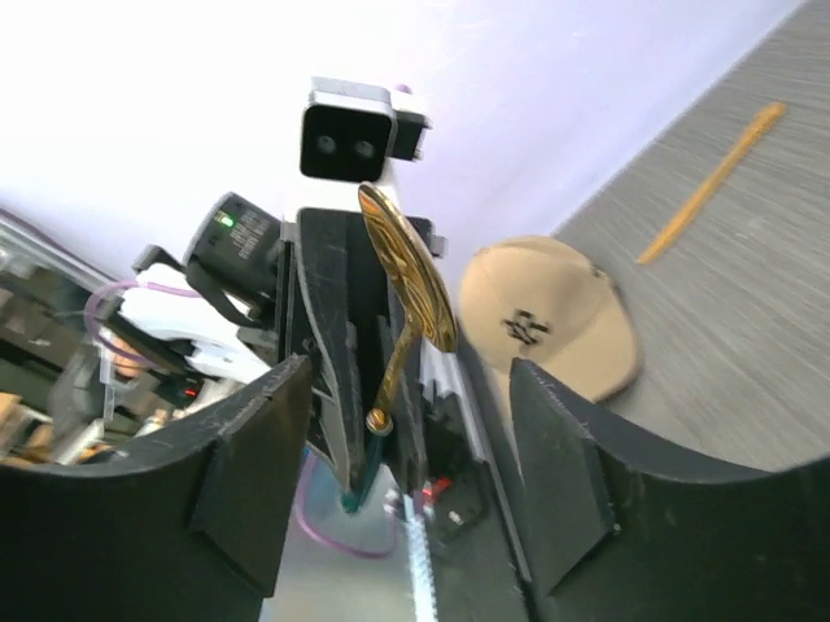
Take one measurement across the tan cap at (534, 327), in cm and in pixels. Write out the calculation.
Real size ≈ 16.9 cm
Edges: (479, 354), (615, 290)
Size in the image = sqrt((615 - 479)^2 + (354 - 290)^2) = 150 px
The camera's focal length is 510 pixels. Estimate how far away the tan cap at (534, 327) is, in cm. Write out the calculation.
Depth = focal length * real size / size in the image = 510 * 16.9 / 150 = 57.5 cm
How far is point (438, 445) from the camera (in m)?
0.59
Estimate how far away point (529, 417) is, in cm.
11.4
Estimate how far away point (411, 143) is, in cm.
24.6
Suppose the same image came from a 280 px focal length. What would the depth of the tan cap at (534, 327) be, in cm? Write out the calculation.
Depth = focal length * real size / size in the image = 280 * 16.9 / 150 = 31.5 cm
